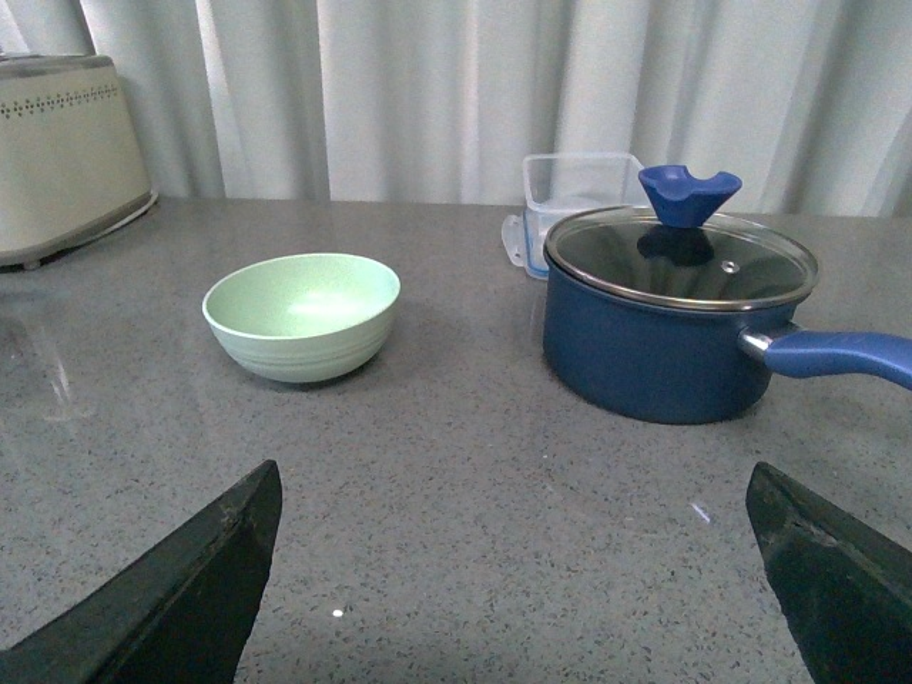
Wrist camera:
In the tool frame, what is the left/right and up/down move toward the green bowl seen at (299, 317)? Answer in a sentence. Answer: Go 13.4 centimeters left and 13.5 centimeters down.
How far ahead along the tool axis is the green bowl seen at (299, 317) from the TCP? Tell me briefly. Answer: Close to 32.9 centimeters.
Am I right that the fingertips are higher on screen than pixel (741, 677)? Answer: Yes.
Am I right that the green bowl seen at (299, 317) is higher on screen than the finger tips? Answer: Yes.
